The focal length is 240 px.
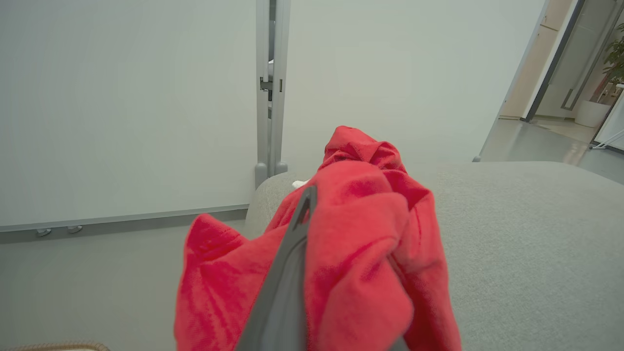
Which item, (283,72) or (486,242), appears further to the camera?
(283,72)

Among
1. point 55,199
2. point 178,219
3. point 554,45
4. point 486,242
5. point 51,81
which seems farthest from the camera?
point 554,45

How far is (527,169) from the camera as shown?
1.957ft

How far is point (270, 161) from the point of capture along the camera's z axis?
2.485ft

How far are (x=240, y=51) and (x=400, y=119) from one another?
0.556 meters

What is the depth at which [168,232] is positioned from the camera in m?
0.754

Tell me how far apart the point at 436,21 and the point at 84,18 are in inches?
34.79

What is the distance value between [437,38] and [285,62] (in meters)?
0.479

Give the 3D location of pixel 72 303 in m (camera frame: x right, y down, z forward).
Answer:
(-0.556, 0.298, 0.519)

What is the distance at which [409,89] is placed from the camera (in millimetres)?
781

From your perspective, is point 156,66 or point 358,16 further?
point 358,16

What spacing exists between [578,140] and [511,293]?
395.9cm

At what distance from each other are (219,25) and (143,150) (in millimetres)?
376

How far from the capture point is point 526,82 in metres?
2.836

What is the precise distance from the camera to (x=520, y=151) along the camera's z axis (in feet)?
7.167

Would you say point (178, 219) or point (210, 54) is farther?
point (178, 219)

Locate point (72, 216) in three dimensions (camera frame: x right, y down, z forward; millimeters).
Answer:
(-677, 115, 642)

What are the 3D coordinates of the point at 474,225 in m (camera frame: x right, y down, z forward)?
(0.245, 0.076, 0.358)

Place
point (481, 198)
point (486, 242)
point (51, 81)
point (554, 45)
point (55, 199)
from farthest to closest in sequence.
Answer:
point (554, 45)
point (55, 199)
point (51, 81)
point (481, 198)
point (486, 242)

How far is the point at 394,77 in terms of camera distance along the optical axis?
0.744m

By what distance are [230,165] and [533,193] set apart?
2.431 feet

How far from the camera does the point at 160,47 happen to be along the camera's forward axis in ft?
1.754

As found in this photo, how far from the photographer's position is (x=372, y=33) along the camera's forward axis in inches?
25.96
